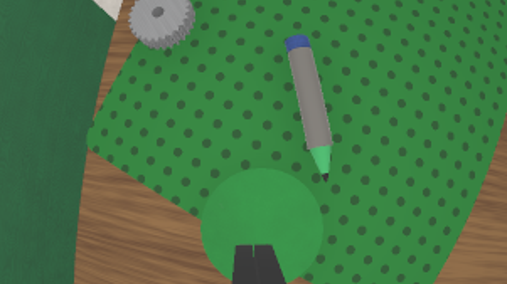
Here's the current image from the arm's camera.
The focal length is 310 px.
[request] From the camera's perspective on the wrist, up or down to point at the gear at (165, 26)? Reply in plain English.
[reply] Move up in the image.
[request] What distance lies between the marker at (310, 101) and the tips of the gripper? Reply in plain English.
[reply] The marker at (310, 101) is 13.3cm away.
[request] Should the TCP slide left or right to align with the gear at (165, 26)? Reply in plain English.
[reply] Confirmed: left.
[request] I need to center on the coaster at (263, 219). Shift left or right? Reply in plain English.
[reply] Looks like right.
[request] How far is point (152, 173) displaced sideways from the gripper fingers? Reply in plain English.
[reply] Maybe 6.8cm left.
